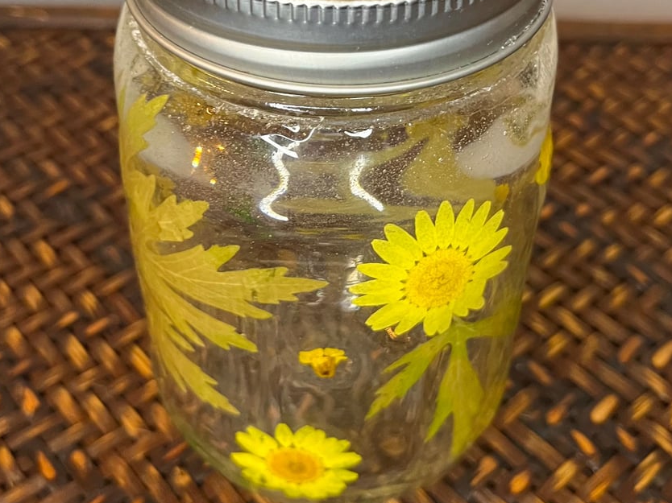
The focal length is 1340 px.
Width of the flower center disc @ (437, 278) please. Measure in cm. 1.6 centimetres
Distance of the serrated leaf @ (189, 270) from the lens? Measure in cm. 30.5 centimetres
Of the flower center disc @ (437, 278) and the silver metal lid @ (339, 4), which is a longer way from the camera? the flower center disc
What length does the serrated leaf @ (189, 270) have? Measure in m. 0.077 metres
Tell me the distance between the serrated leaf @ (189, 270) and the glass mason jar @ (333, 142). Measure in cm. 4.9 centimetres
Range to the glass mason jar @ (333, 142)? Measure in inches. 11.1 inches
